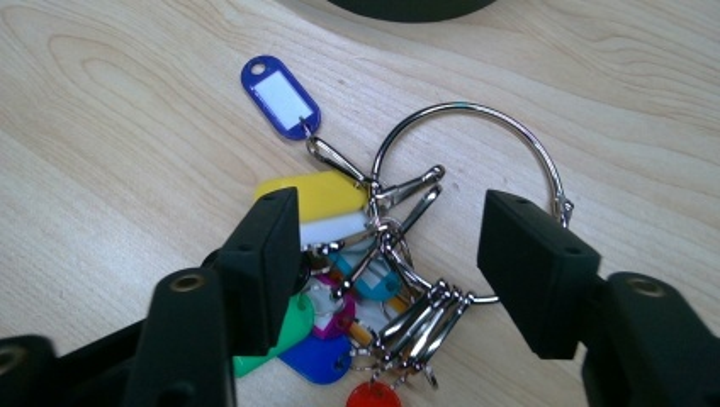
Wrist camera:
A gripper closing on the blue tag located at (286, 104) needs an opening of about 2 centimeters.
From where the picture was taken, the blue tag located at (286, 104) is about 16 centimeters away.
